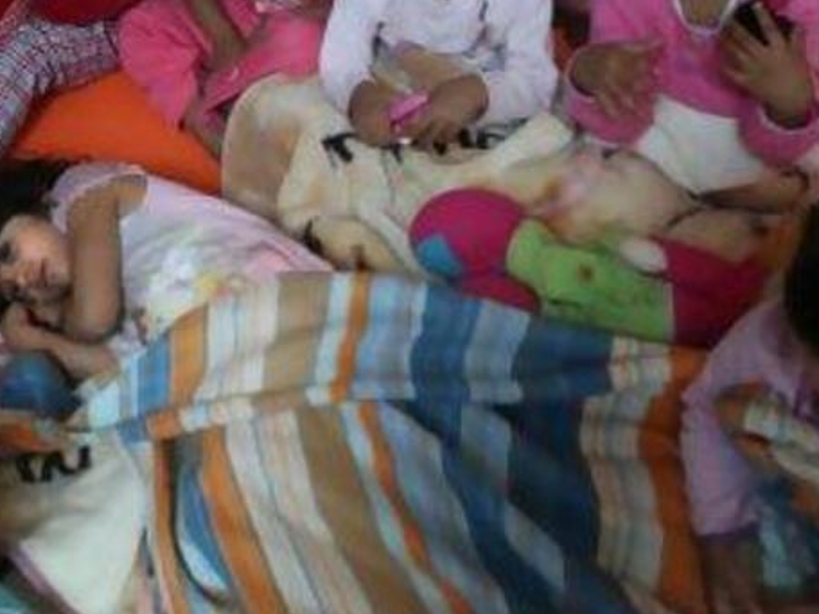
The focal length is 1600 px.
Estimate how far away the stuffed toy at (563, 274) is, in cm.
148.8
